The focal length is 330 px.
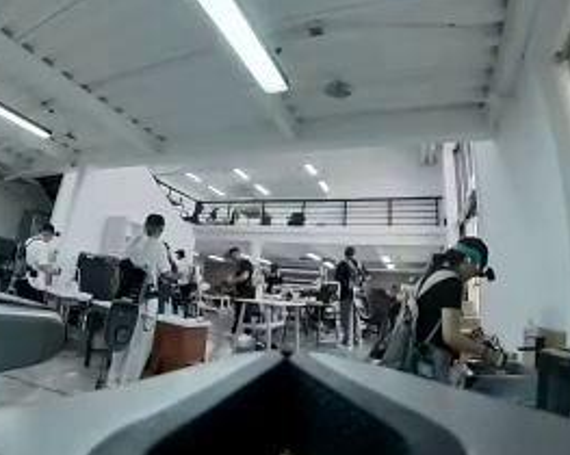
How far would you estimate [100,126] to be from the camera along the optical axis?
357.6cm

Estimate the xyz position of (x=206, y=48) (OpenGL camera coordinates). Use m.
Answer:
(-0.617, 1.388, -2.284)

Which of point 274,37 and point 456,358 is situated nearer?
point 456,358

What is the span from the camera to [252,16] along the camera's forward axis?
1.915 metres

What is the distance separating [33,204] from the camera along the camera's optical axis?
186.59 inches

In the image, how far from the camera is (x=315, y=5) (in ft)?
5.882

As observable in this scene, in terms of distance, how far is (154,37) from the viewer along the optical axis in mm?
2164

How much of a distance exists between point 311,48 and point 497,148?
1887mm

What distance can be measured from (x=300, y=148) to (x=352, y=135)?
54.7 centimetres

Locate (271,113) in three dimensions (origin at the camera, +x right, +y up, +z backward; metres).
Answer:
(-0.120, 1.037, -2.856)

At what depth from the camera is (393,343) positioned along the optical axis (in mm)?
1534

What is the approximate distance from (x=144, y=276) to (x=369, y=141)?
2.448 m

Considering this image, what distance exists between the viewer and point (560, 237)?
1.456 meters

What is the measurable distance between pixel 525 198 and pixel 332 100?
5.954ft

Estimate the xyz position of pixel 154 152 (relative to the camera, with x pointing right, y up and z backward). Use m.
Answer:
(-1.664, 0.932, -3.922)

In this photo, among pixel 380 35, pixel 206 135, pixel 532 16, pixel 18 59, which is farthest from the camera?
pixel 206 135

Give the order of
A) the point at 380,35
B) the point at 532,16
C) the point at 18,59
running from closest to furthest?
the point at 532,16
the point at 380,35
the point at 18,59

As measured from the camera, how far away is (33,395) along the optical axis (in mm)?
2168

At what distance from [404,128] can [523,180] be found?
1.228 meters

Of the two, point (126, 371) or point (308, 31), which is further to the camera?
point (126, 371)

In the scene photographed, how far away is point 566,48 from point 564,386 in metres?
2.038

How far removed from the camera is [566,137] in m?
1.432

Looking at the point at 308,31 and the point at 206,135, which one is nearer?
the point at 308,31
